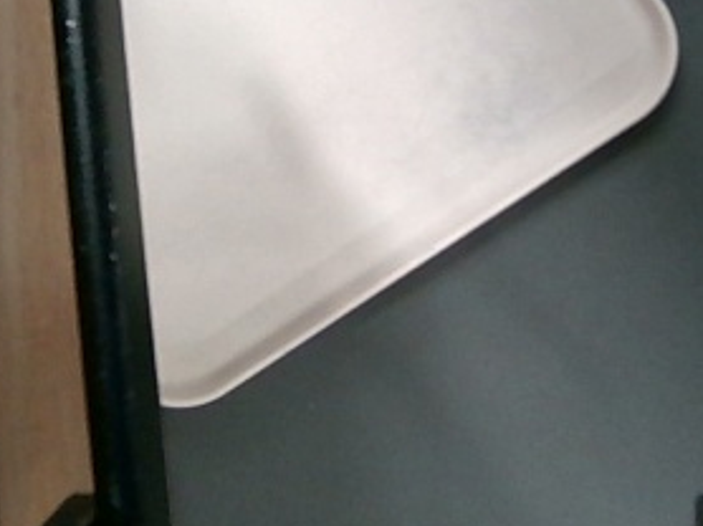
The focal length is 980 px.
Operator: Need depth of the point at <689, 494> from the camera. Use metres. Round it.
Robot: ~0.39 m
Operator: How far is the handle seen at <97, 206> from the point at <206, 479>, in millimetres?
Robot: ~303 mm
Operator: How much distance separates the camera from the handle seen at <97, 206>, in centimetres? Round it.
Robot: ~14 cm
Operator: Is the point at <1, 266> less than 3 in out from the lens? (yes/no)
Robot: no
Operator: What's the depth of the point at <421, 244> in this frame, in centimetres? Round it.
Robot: ~41 cm
